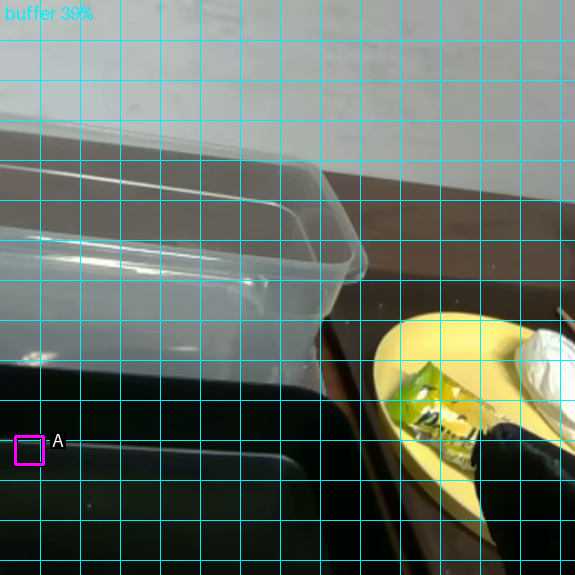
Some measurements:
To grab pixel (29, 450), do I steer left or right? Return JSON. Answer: {"answer": "left"}
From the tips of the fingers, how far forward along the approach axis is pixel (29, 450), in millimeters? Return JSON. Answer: {"answer_mm": 131}
